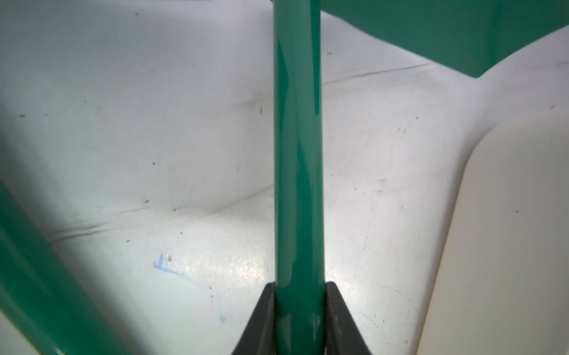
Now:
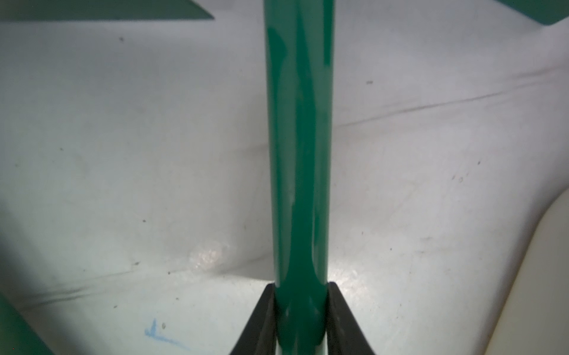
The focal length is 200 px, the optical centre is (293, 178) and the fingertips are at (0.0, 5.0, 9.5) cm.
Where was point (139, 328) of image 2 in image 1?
[148, 261]
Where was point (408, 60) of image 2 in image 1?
[357, 37]
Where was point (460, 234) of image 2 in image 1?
[408, 176]
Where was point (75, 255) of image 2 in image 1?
[93, 195]
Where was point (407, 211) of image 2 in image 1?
[366, 157]
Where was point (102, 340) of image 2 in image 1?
[115, 272]
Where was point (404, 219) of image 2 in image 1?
[363, 163]
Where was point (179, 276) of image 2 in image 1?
[182, 213]
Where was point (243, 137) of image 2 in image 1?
[235, 93]
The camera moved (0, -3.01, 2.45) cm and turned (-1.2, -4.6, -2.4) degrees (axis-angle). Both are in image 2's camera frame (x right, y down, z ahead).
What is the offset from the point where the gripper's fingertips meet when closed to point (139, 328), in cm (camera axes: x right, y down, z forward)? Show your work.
In image 1: (148, 261)
Lens distortion: small
Without the rotation = (148, 261) rotated by (1.2, 4.6, 2.4) degrees = (169, 247)
Parallax in y = 247 - 328 = -81 px
Pixels from centre = 247 - 178 = 69 px
Depth = (focal length * move down - pixels from centre * move ahead) / parallax = (200 * (-3.01) - 69 * 2.45) / (-81) = (-602 - 169.05) / (-81) = -771.05 / (-81) = 9.5 cm
Right of the camera: about -7.4 cm
Down from the camera: about 6.7 cm
From the fingertips = (right, down, depth) - fingertips = (-7.4, 6.7, 9.5) - (0.0, 5.0, 9.5) = (-7.4, 1.7, 0.0) cm
Between the fingers? no
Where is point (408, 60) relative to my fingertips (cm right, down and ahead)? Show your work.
In image 1: (357, 37)
Lens distortion: small, but non-square pixels can throw off triangulation
Estimated depth: about 8.8 cm
Right of the camera: about 5.0 cm
Down from the camera: about -4.9 cm
From the fingertips = (right, down, depth) - fingertips = (5.0, -4.9, 8.8) - (0.0, 5.0, 9.5) = (5.0, -9.9, -0.7) cm
Between the fingers? no
